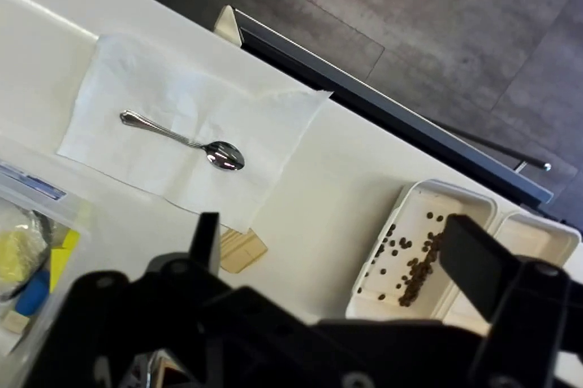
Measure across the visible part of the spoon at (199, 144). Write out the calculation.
Actual span ~ 16.7 cm
Endpoints: (126, 110), (244, 165)
Apparent span = sqrt((244 - 126)**2 + (165 - 110)**2) = 130 px
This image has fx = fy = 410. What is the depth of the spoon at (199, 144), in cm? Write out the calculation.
Distance = focal length * actual span / apparent span = 410 * 16.7 / 130 = 52.7 cm
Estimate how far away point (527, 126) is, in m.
1.436
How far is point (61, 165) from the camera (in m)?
0.546
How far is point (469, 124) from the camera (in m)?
1.421
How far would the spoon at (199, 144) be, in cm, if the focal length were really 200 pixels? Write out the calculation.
Distance = focal length * actual span / apparent span = 200 * 16.7 / 130 = 25.7 cm
